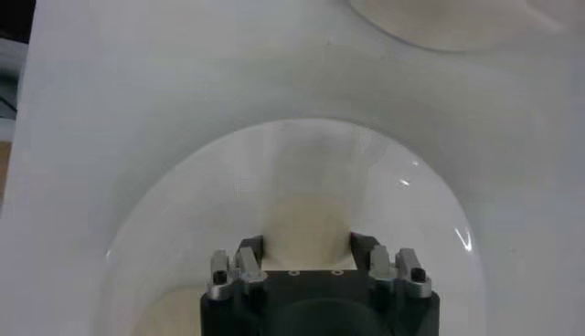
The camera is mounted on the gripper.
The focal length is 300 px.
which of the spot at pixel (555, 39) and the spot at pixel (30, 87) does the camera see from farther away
The spot at pixel (555, 39).
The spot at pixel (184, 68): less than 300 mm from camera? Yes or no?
Yes.
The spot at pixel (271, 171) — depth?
231 mm.
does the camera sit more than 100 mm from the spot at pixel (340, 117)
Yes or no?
Yes.
